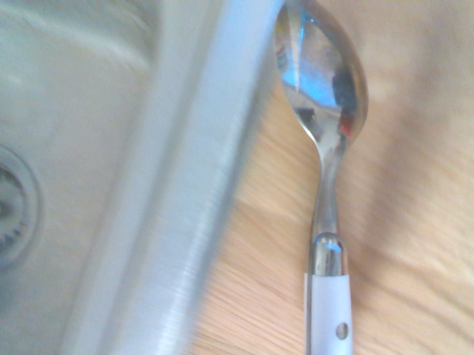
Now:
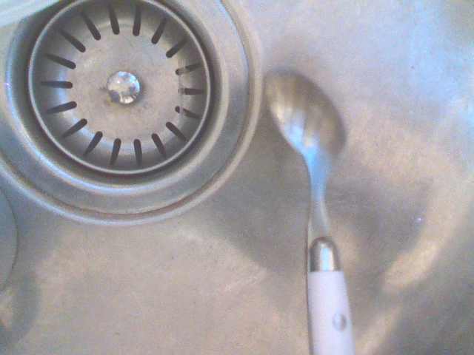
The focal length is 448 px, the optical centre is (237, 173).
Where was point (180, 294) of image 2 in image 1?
[22, 314]
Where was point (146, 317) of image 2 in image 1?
[6, 331]
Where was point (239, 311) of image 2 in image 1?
[57, 320]
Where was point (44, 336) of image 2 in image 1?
out of view
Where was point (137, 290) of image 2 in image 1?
out of view
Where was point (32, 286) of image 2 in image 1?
out of view
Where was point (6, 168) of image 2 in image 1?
out of view
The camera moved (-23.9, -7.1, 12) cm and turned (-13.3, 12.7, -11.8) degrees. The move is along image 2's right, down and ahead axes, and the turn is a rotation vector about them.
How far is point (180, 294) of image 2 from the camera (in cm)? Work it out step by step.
Same point in image 1: (22, 314)
Lens distortion: small
Corrected for the turn = (22, 314) rotated by (13.3, -12.7, 11.8) degrees = (-123, 156)
Parallax in x = -123 - 180 = -303 px
Pixels from centre = -123 - 237 = -360 px
Depth = (focal length * move right - pixels from centre * move ahead) / parallax = (448 * (-23.9) - (-360) * 12) / (-303) = (-10707.2 - (-4320)) / (-303) = -6387.2 / (-303) = 21.1 cm
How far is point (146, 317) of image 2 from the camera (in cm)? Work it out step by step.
Same point in image 1: (6, 331)
Lens distortion: small
Corrected for the turn = (6, 331) rotated by (13.3, -12.7, 11.8) degrees = (-145, 171)
Parallax in x = -145 - 146 = -291 px
Pixels from centre = -145 - 237 = -382 px
Depth = (focal length * move right - pixels from centre * move ahead) / parallax = (448 * (-23.9) - (-382) * 12) / (-291) = (-10707.2 - (-4584)) / (-291) = -6123.2 / (-291) = 21.0 cm
